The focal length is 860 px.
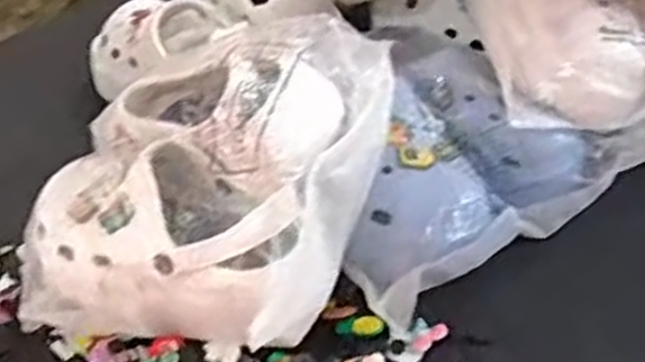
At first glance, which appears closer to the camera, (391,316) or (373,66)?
(391,316)

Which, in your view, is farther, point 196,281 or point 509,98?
point 509,98

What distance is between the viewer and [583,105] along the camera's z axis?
0.644m

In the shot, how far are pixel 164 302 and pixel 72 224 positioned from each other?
0.312 feet

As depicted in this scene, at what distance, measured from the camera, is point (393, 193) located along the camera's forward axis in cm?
61.3

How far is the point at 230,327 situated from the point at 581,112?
1.008 ft

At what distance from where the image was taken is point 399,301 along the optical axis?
0.585m

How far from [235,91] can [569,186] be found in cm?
26.1

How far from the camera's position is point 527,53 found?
2.140ft

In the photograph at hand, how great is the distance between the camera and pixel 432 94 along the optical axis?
0.667 metres

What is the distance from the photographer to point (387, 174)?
0.621 meters

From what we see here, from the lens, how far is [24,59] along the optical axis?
137.3cm

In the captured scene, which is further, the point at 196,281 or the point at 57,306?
the point at 57,306

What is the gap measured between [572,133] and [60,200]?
388 mm

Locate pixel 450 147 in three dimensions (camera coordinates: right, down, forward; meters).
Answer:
(0.094, -0.024, 0.628)

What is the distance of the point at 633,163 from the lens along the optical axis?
63.6 cm

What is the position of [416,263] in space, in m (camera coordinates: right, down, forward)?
(0.064, 0.056, 0.582)

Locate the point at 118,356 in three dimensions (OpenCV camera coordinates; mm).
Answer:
(-144, 125, 624)

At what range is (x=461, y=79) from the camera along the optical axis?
2.222ft

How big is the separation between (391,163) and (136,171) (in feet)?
0.595

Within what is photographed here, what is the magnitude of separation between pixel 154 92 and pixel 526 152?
0.281 metres
